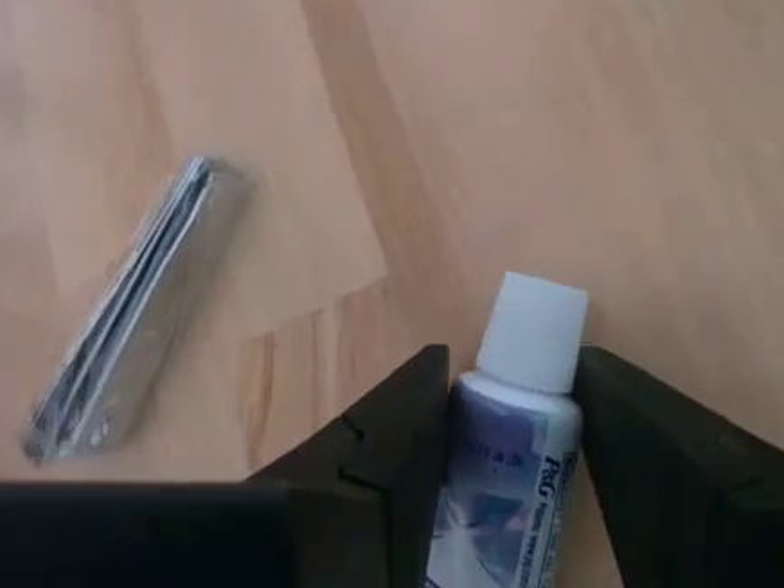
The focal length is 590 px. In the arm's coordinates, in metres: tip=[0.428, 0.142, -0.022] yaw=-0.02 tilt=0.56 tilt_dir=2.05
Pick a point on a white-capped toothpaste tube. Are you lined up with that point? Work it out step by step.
White-capped toothpaste tube: at (506, 418)
Spot straight below the gripper: (529, 366)
Offset right in the image ≈ 0.002 m
Offset up in the image ≈ -0.007 m
Image right, in the arm's axes = (cos(yaw), sin(yaw)) = (cos(-0.02), sin(-0.02)) = (1.000, -0.020)
Image up, in the arm's axes = (-sin(yaw), cos(yaw)) = (0.020, 1.000)
Move = offset right × image right + offset up × image up = 0.002 × (1.000, -0.020) + (-0.007) × (0.020, 1.000) = (0.002, -0.007) m
New position = tip + move = (0.428, 0.142) + (0.002, -0.007) = (0.430, 0.135) m
Distance to move = √(0.002² + (-0.007)²) = 0.007 m
Lined up (within 0.02 m)? 0.007 < 0.02, so yes
